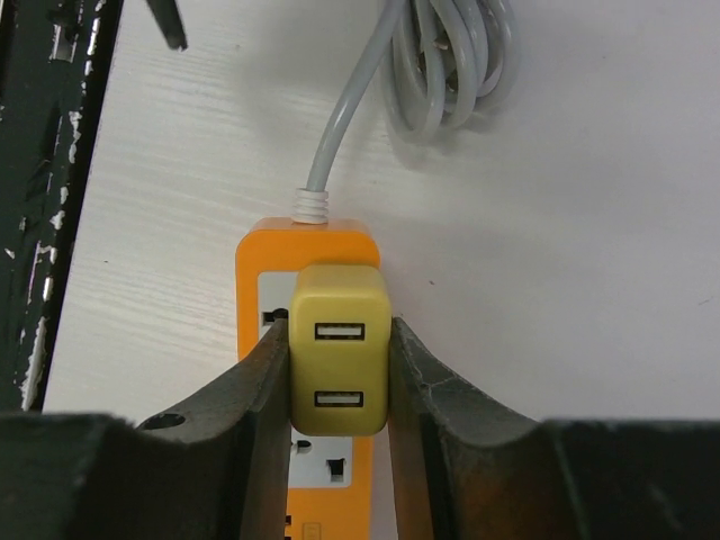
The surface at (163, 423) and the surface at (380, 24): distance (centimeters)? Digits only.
17.3

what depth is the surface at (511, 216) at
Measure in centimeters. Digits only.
22.9

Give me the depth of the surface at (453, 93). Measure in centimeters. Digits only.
20.5

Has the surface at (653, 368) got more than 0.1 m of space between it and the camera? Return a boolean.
true

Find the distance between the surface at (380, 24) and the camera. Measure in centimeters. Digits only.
19.1

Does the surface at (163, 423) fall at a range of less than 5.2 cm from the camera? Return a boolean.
false

